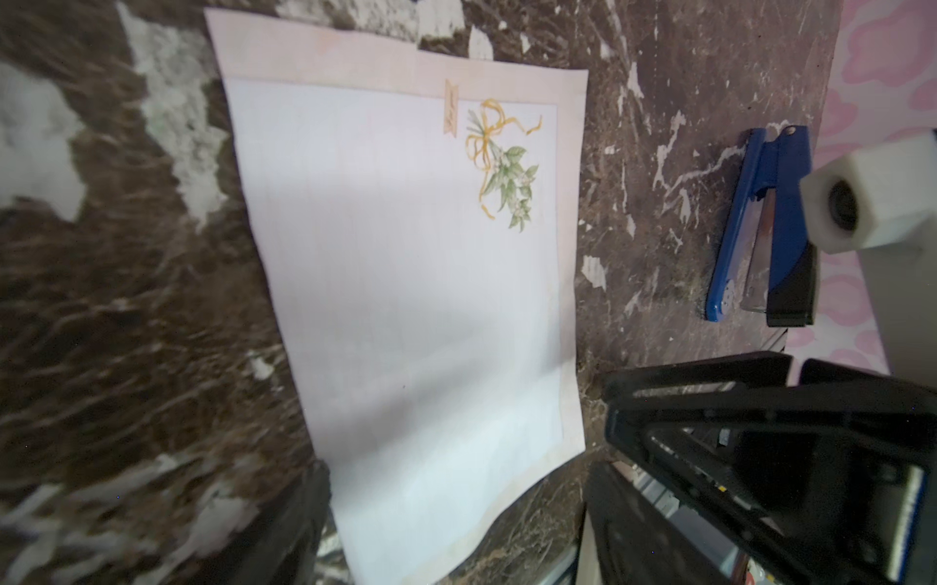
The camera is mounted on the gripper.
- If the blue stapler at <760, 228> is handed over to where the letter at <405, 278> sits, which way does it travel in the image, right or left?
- left
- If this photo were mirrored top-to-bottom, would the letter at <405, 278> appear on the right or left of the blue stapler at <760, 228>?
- left
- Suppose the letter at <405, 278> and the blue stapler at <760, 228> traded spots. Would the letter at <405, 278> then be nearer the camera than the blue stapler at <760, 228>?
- no
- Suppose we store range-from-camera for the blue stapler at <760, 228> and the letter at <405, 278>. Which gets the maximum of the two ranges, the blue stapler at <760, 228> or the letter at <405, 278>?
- the blue stapler
